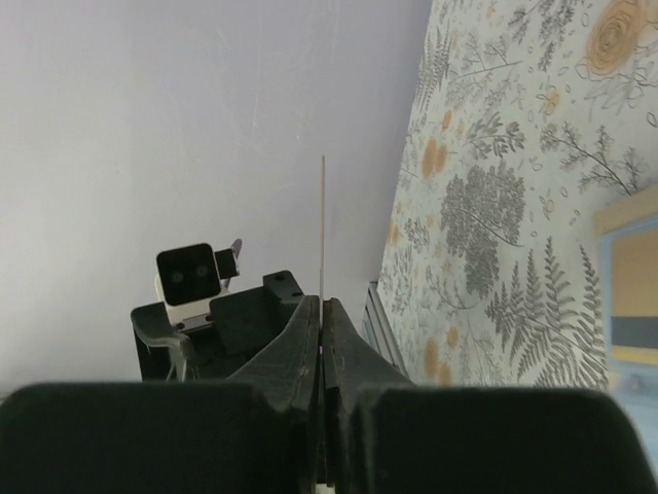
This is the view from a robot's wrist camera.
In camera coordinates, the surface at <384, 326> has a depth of 0.622 metres.
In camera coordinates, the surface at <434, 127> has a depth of 0.493 metres.
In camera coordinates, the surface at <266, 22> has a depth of 0.587 metres.
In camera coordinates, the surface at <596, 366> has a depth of 0.215 metres.
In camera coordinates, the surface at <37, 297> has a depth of 0.699 metres.
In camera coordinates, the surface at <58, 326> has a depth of 0.719 metres.
